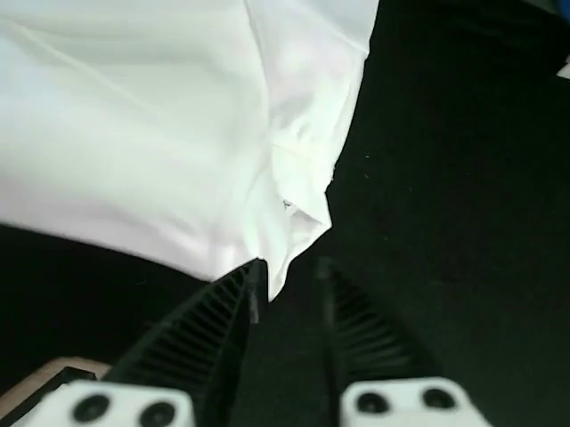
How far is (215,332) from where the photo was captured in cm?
9.8

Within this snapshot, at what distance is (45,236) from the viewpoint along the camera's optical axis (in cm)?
17.6

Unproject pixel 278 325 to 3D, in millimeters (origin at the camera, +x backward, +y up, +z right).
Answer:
(-202, -59, -1)

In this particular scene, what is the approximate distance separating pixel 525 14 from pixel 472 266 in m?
0.120

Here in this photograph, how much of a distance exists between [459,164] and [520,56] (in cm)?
5.4

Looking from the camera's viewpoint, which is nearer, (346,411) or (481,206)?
(346,411)

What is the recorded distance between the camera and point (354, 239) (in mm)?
196

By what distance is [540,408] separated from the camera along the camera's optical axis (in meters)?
0.234

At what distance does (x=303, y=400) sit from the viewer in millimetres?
213

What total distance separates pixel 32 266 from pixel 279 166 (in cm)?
11.8

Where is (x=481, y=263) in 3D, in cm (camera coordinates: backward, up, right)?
(-20.7, -2.9, 10.2)

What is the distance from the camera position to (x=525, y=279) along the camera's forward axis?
0.697 ft

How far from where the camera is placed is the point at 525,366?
0.740 ft

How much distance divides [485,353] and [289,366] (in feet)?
0.354

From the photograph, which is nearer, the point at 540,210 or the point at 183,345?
the point at 183,345

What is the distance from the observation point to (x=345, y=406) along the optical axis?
73mm

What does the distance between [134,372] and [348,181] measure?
5.11 inches

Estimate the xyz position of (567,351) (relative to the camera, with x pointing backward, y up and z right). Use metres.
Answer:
(-0.226, -0.081, 0.161)

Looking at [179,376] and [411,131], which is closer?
[179,376]

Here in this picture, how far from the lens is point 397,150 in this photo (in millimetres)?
188

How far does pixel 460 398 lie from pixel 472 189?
14.4 centimetres
